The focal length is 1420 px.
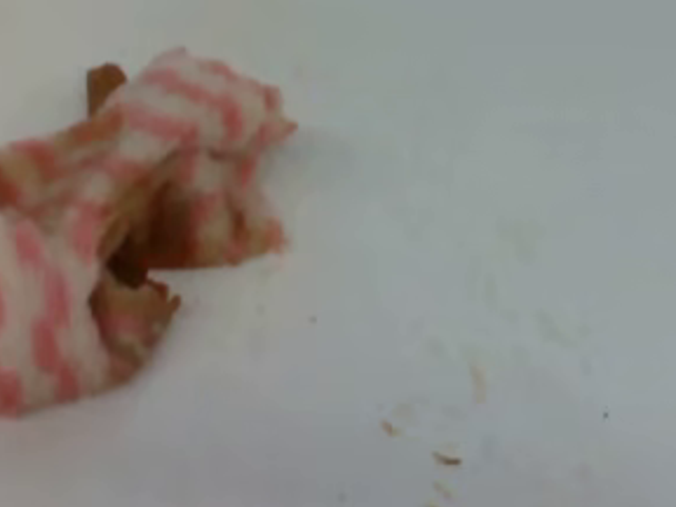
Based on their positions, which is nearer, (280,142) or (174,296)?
(174,296)

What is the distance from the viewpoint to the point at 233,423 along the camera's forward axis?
32.7 centimetres

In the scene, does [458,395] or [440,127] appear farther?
[440,127]

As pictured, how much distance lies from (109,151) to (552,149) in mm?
144

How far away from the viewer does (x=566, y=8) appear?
480mm

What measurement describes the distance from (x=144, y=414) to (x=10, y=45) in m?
0.149

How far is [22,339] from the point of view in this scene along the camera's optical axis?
310 mm

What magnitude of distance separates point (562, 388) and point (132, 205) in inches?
4.40

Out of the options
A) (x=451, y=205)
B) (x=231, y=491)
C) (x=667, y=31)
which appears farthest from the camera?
(x=667, y=31)

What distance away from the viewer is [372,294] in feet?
1.192

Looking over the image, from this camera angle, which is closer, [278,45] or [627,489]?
[627,489]

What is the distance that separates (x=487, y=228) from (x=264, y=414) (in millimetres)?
92

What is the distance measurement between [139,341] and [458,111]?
0.466ft

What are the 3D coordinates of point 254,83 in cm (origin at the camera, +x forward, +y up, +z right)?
(35.7, 4.2, -2.1)

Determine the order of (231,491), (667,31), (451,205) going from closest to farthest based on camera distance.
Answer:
1. (231,491)
2. (451,205)
3. (667,31)

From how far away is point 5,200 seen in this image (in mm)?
345

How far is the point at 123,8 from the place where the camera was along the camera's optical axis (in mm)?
449

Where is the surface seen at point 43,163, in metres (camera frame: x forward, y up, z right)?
(0.351, 0.022, -0.071)

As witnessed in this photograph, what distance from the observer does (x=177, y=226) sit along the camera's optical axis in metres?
0.351

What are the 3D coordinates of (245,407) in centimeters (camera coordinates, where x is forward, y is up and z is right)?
(33.1, -3.5, -2.1)

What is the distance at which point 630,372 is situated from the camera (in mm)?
353

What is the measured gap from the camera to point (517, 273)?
0.376 m

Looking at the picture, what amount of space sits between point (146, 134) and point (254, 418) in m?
0.070
